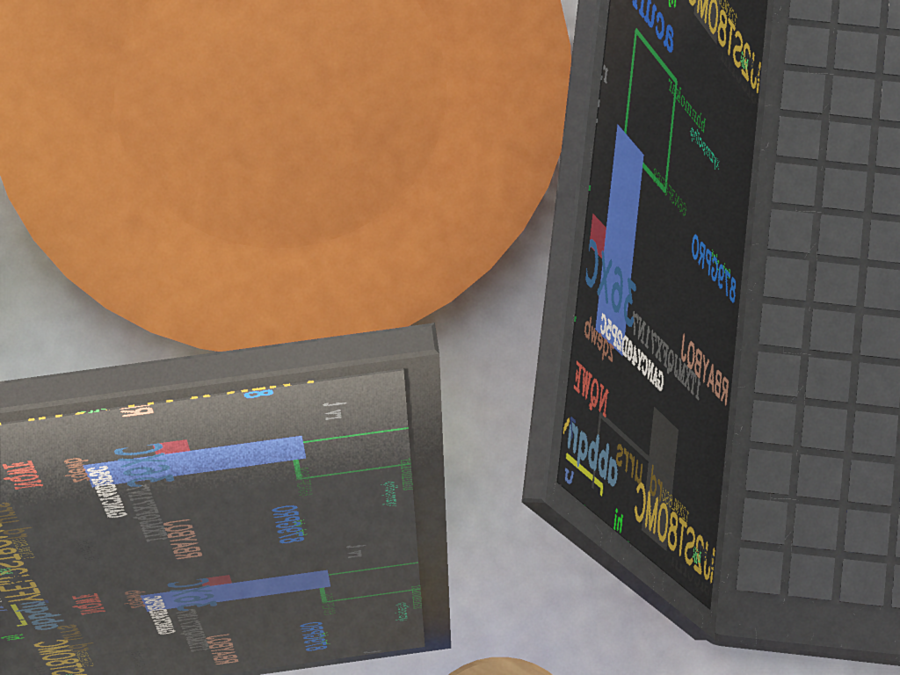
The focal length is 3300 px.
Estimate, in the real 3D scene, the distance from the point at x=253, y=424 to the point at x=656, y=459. ~1.1 feet
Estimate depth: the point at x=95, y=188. It's about 4.1 feet away.
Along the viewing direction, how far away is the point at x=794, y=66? 4.2 feet.
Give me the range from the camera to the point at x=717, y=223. 4.0 feet, roughly.
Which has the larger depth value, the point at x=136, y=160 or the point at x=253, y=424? It would be the point at x=136, y=160.
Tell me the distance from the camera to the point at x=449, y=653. Roughly 4.0 feet.
